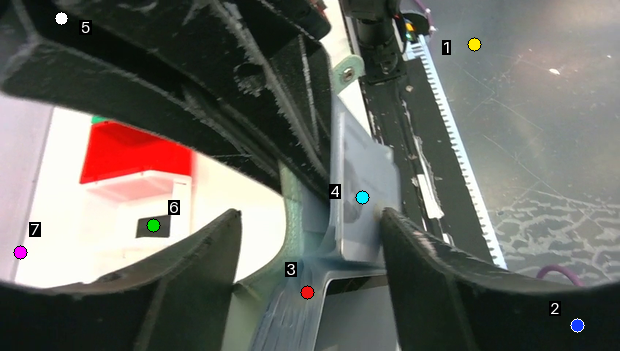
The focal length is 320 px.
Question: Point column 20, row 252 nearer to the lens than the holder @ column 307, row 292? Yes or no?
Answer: no

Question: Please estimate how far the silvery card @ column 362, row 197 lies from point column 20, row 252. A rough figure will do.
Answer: 31 inches

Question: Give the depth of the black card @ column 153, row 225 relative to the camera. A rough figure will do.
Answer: 22 inches

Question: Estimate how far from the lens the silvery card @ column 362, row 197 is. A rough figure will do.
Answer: 5 inches

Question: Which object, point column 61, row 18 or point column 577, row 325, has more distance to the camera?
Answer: point column 61, row 18

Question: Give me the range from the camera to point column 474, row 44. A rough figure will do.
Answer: 22 inches

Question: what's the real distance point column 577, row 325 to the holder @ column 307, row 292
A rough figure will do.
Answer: 3 inches

